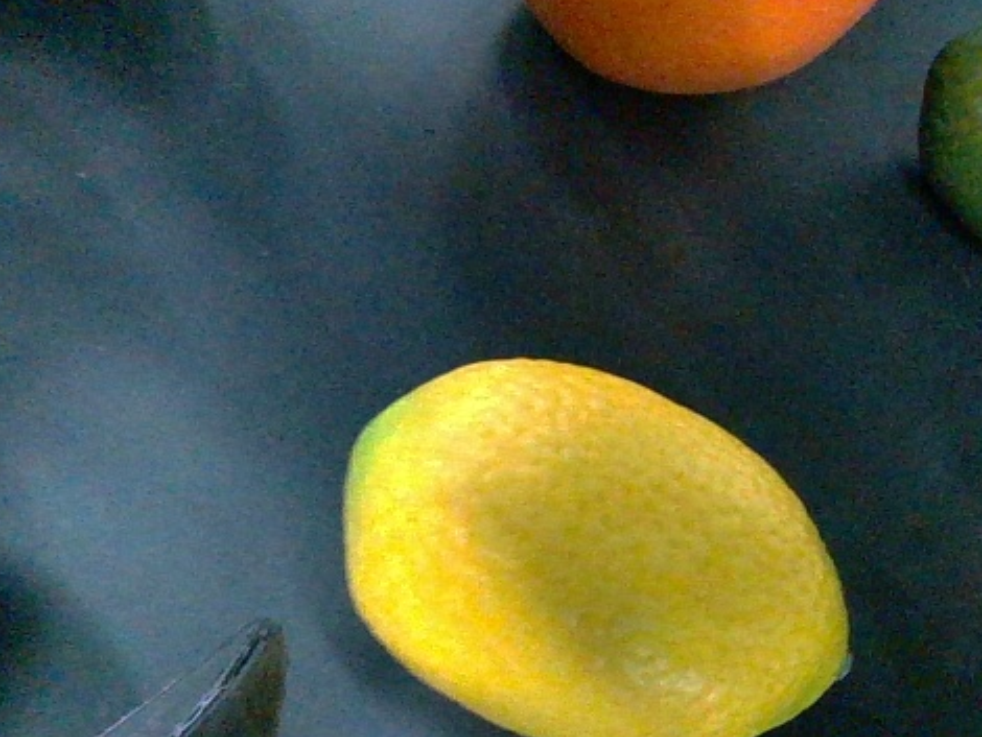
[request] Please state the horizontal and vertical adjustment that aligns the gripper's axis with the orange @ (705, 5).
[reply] Move the gripper 0.8in right and 2.6in up.
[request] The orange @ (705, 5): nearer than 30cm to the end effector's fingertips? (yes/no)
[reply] yes
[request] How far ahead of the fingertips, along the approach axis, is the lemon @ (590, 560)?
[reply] 0.6in in the pointing direction.
